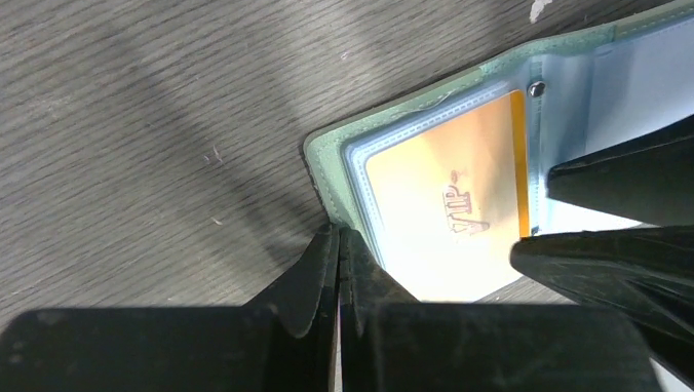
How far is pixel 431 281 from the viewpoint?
170mm

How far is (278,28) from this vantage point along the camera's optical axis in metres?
0.11

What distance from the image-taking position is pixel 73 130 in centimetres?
10.4

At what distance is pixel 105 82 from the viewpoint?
101mm

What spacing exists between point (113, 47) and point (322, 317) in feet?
0.25

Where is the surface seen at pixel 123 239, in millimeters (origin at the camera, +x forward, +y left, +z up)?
(126, 63, -12)

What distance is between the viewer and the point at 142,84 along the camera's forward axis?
0.10 meters

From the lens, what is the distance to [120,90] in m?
0.10

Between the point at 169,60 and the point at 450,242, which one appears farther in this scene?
the point at 450,242

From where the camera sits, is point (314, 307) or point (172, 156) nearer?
point (314, 307)

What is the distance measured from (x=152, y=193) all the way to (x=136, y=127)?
20 mm

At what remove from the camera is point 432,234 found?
0.512 feet

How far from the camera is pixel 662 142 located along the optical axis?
127mm

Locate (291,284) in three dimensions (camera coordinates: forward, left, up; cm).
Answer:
(9.4, 1.2, -1.9)

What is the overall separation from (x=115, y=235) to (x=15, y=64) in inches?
2.00

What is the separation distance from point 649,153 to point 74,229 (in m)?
0.17

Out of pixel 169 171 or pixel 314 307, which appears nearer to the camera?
pixel 314 307

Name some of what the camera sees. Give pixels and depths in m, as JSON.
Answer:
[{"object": "gold-tan credit card", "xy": [444, 205], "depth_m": 0.151}]
